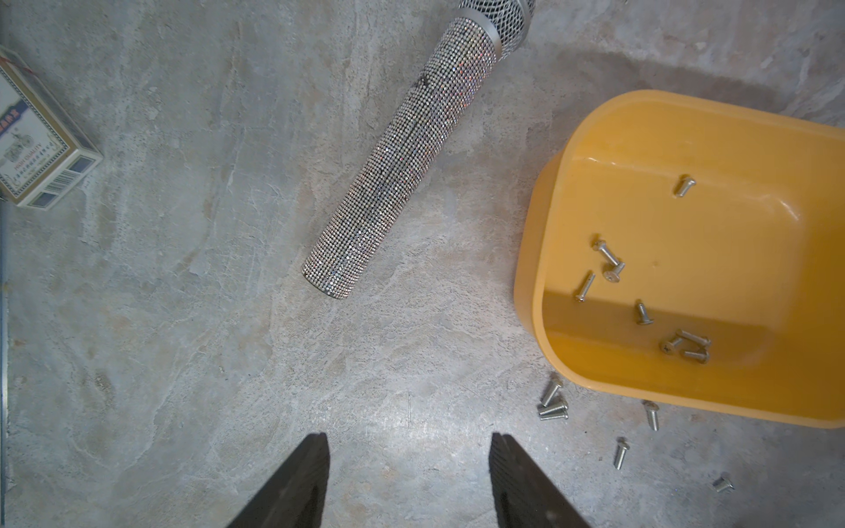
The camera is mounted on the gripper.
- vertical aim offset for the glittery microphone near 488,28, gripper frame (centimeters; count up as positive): 13.2
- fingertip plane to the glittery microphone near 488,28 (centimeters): 15.9
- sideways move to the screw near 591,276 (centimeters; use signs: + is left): -14.1
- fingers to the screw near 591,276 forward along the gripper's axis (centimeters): 14.4
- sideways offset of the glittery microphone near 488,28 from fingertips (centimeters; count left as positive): -4.7
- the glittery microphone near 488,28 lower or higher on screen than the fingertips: higher
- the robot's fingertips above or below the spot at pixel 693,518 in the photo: above
